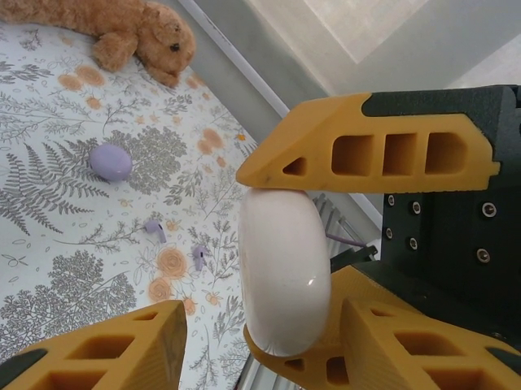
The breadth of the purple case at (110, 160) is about two inches.
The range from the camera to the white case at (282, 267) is three inches.
